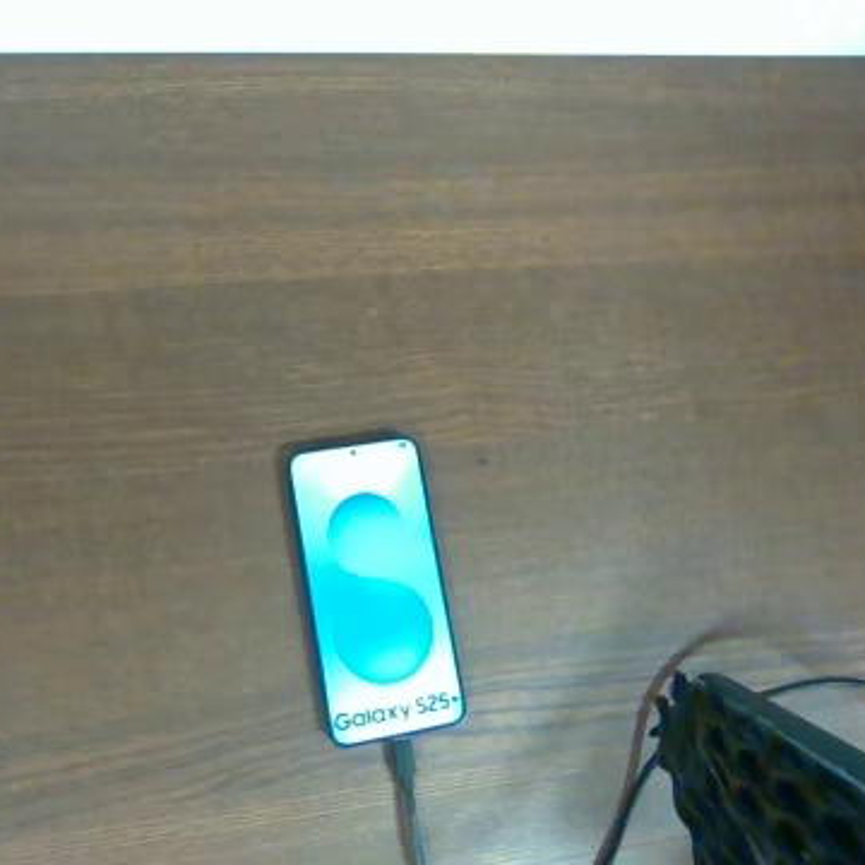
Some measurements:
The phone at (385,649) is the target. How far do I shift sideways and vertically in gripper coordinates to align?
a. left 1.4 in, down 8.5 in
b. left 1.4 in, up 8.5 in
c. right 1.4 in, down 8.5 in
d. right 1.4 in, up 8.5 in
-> c
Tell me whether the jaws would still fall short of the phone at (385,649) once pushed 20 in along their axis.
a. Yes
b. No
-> b
